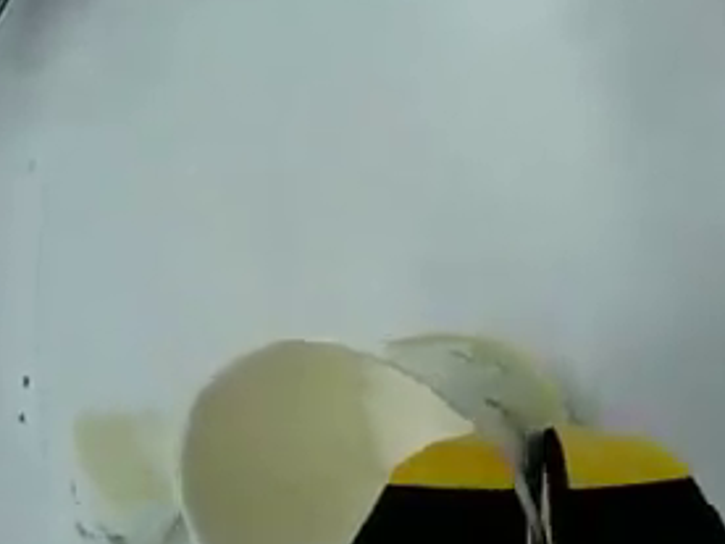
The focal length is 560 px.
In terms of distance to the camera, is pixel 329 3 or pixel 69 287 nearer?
pixel 329 3

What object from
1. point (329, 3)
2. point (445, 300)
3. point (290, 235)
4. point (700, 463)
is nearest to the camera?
point (700, 463)

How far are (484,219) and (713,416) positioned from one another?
0.441 feet

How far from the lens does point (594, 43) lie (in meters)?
0.239

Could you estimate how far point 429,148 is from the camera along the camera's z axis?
0.891 ft

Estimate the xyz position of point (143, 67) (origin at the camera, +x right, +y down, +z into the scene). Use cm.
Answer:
(-19.2, -15.5, 41.7)

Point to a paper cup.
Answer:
(321, 458)

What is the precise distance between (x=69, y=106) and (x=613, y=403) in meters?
0.510

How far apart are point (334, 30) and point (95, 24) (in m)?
0.330

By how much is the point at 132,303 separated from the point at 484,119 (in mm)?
259

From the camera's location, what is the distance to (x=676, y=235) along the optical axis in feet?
0.678

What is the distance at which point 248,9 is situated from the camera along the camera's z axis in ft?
1.204

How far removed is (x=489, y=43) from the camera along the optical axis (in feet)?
0.876

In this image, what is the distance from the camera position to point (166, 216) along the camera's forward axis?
0.357m

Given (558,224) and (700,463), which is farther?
(558,224)

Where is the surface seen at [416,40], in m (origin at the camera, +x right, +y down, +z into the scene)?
(0.026, -0.127, 0.290)

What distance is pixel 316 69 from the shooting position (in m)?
0.320

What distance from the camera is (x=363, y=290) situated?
0.899 ft
